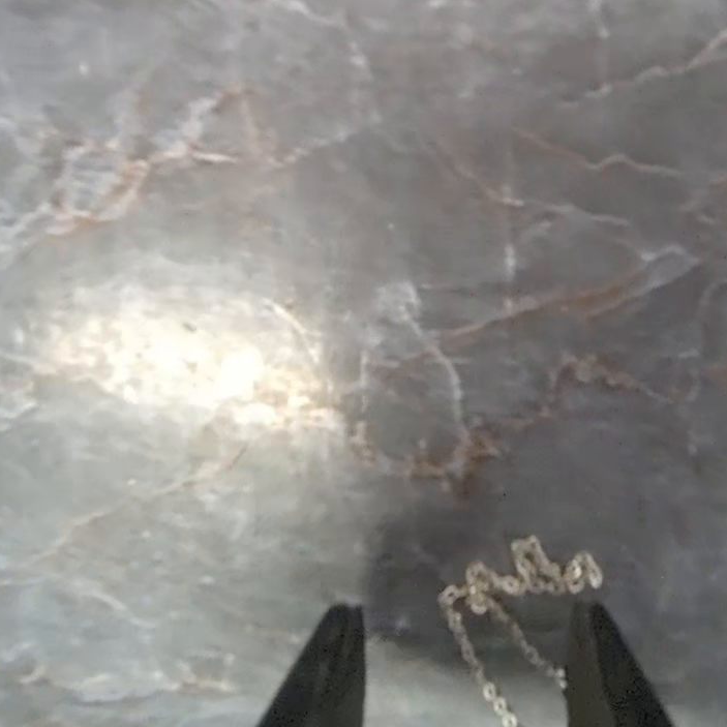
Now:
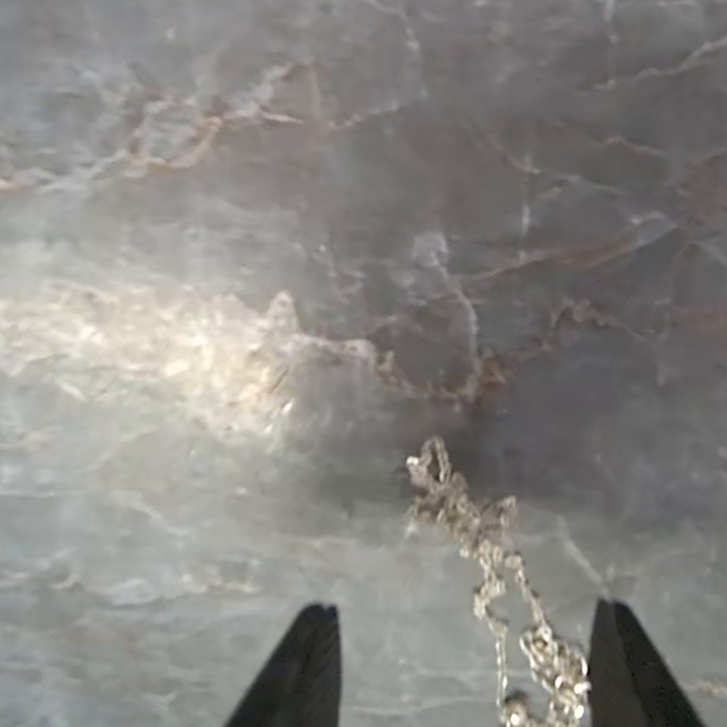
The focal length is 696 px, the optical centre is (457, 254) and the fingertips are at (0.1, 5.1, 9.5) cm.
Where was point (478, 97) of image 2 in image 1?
[441, 118]
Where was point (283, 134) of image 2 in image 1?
[218, 176]
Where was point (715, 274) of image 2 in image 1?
out of view
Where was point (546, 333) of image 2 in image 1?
[545, 396]
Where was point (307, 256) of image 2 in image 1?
[257, 315]
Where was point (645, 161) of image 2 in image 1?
[655, 183]
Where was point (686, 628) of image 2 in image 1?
out of view
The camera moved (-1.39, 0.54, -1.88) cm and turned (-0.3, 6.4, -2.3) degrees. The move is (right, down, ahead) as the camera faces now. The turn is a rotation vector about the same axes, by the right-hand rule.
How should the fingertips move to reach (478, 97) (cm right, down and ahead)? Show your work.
Same point in image 1: (441, 118)
Lens distortion: small
Corrected for the turn = (441, 118) rotated by (0.3, -6.4, 2.3) degrees = (368, 111)
Parallax in x = 368 − 478 = -110 px
Pixels from centre = 368 − 457 = -89 px
Depth = (focal length × move right − pixels from centre × move ahead) ÷ parallax = (696 × (-1.39) − (-89) × (-1.88)) ÷ (-110) = (-967.44 − 167.32) ÷ (-110) = -1134.76 ÷ (-110) = 10.3 cm
Right of the camera = (x − centre x) × depth ÷ focal length = (478 − 457) × 10.3 ÷ 696 = 0.3 cm
Down from the camera = (y − centre y) × depth ÷ focal length = (97 − 254) × 10.3 ÷ 696 = -2.3 cm
From the fingertips = (right, down, depth) − fingertips = (0.3, -2.3, 10.3) − (0.1, 5.1, 9.5) = (0.2, -7.4, 0.8) cm
Would closing now pinch that exact spot? no
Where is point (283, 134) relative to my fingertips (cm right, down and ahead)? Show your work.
Same point in image 1: (218, 176)
Lens distortion: small
Corrected for the turn = (218, 176) rotated by (0.3, -6.4, 2.3) degrees = (131, 157)
Parallax in x = 131 − 283 = -152 px
Pixels from centre = 131 − 457 = -326 px
Depth = (focal length × move right − pixels from centre × move ahead) ÷ parallax = (696 × (-1.39) − (-326) × (-1.88)) ÷ (-152) = (-967.44 − 612.88) ÷ (-152) = -1580.32 ÷ (-152) = 10.4 cm
Right of the camera = (x − centre x) × depth ÷ focal length = (283 − 457) × 10.4 ÷ 696 = -2.6 cm
Down from the camera = (y − centre y) × depth ÷ focal length = (134 − 254) × 10.4 ÷ 696 = -1.8 cm
From the fingertips = (right, down, depth) − fingertips = (-2.6, -1.8, 10.4) − (0.1, 5.1, 9.5) = (-2.7, -6.9, 0.9) cm
Would closing now pinch that exact spot? no
